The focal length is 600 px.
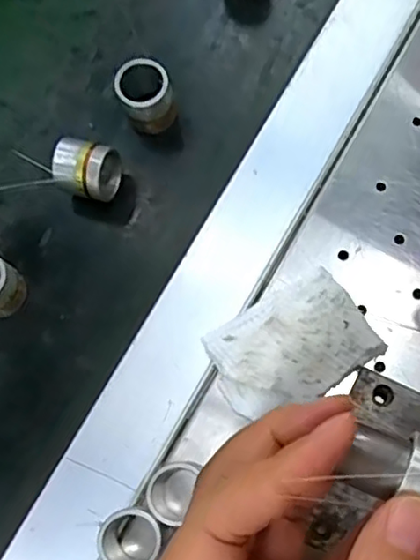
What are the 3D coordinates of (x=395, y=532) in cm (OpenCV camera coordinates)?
(5.0, 6.8, 14.8)

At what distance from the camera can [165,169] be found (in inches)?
12.62

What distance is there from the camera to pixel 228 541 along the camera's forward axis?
153 millimetres

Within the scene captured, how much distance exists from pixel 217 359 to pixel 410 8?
20.4 centimetres

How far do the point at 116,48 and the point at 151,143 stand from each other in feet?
0.171

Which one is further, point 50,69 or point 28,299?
point 50,69

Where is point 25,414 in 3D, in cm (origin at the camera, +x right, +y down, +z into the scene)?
(-8.3, 6.4, 28.7)

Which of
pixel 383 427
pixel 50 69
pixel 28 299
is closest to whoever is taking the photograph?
pixel 383 427

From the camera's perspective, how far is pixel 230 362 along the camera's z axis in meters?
0.266

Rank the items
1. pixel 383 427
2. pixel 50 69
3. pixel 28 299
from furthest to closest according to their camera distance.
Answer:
1. pixel 50 69
2. pixel 28 299
3. pixel 383 427

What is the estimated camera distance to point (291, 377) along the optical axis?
25.7 centimetres

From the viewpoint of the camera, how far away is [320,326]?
0.270 meters

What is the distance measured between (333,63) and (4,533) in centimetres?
27.2

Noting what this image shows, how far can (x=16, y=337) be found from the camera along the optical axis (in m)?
0.299

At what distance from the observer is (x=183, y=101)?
0.324m

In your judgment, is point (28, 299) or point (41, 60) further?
point (41, 60)

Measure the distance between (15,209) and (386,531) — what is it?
0.794 ft

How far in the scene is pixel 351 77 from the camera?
1.037ft

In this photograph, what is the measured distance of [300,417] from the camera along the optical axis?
180 millimetres

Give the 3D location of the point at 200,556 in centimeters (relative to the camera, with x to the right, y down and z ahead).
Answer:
(-0.3, 7.3, 15.1)

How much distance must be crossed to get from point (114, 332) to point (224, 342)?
56 millimetres

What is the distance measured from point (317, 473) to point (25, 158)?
0.238m
